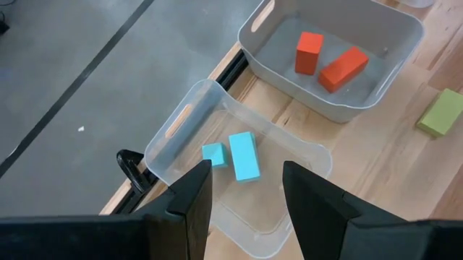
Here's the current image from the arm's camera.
I'd like to know the vertical offset, gripper frame, from my fingers' line to the red-orange cube at pixel (311, 40). [centimeters] Format: JSON Positive means up.
=> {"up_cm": 6.5}
how far from the lime green block at pixel (439, 118) are the gripper tips right now
[centimeters] Format: JSON
=> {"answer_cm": 31.5}
How far do the fingertips need to slide left or right to match up with the red-orange cube at pixel (311, 40), in centimeters? Format: JSON Use signs: + is left.
=> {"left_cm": -9.2}
How far should I advance the hand so its fingertips are level with the light blue cube at pixel (214, 152), in centimeters? Format: JSON
=> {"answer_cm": 19.4}
Suppose you drive the end effector forward by 32 cm. Would you still come up short of the red-orange cube at pixel (311, 40)? Format: JSON
=> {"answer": false}
State whether the light blue cube at pixel (214, 152) appears left or right of the gripper. Format: JSON
=> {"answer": "left"}
